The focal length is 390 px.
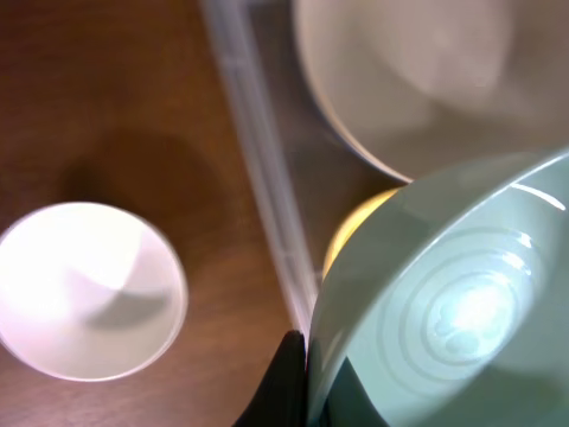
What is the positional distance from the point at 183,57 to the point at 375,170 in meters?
0.164

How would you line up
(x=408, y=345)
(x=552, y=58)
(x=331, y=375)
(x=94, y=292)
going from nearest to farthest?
(x=331, y=375)
(x=408, y=345)
(x=552, y=58)
(x=94, y=292)

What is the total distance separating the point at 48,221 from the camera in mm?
264

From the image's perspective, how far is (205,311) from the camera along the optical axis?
31.1cm

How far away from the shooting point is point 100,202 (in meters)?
0.293

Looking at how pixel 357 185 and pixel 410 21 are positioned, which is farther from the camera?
pixel 357 185

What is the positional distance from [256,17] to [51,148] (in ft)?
0.567

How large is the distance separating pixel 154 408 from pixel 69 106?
0.242 metres

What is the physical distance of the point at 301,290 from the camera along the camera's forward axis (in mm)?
313

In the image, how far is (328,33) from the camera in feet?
0.771

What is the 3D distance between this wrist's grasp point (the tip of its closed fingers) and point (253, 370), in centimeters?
24.9

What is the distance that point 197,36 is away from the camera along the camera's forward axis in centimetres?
27.7

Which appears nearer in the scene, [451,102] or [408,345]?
[408,345]

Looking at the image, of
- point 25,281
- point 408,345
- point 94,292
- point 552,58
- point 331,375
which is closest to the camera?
point 331,375

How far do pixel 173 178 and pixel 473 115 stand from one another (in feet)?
0.727

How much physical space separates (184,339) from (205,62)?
213 millimetres

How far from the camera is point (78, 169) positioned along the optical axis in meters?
0.287

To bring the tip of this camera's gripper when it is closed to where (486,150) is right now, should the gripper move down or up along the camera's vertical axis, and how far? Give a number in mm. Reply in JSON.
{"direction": "up", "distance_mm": 76}

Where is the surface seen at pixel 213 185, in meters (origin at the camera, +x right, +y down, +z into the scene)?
(-0.052, -0.021, 0.295)

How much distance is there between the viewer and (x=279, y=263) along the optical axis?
0.308 meters

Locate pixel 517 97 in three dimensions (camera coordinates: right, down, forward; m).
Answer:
(0.161, -0.080, 0.253)

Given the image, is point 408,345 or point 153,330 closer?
point 408,345

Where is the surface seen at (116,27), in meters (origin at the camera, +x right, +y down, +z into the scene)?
(-0.115, -0.128, 0.273)

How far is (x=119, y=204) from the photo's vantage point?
0.293 metres

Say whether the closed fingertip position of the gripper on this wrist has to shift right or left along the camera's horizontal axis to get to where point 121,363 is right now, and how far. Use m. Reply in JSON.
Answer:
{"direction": "left", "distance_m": 0.117}

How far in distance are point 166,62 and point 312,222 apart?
0.516 feet

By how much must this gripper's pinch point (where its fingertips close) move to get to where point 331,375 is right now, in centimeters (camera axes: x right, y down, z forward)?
(0.2, -0.5, -2.7)
